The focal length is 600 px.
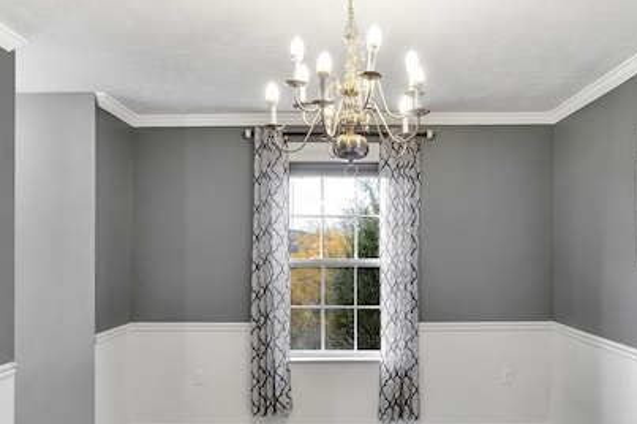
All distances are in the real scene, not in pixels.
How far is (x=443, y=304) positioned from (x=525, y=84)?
1.74m

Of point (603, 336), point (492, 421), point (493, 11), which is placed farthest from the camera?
point (492, 421)

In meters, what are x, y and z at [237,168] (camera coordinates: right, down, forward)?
(-0.62, -0.33, 4.71)

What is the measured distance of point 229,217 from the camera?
4.70 metres

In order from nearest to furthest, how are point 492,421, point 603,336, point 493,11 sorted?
point 493,11, point 603,336, point 492,421

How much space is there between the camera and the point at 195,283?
4.68 m

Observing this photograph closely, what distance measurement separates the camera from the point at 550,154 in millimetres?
4636

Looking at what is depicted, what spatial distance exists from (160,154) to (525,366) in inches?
129

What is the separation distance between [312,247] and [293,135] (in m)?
0.89

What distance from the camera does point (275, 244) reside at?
4545mm

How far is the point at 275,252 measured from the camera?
454 centimetres

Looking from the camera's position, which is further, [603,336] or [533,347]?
[533,347]

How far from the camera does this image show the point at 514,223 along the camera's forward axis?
461cm

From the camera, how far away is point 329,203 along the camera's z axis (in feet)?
15.6

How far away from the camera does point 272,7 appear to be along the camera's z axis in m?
2.65

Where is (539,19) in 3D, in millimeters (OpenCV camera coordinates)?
(1011, -871, 2762)

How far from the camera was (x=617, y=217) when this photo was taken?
137 inches

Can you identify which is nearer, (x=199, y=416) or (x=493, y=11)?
(x=493, y=11)

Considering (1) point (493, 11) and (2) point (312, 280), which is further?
(2) point (312, 280)

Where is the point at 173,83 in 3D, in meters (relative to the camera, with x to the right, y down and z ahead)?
(-0.90, -0.80, 3.84)

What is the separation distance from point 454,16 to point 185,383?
3.35 meters

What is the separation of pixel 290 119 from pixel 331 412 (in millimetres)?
2271

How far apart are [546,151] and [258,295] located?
2.49 meters
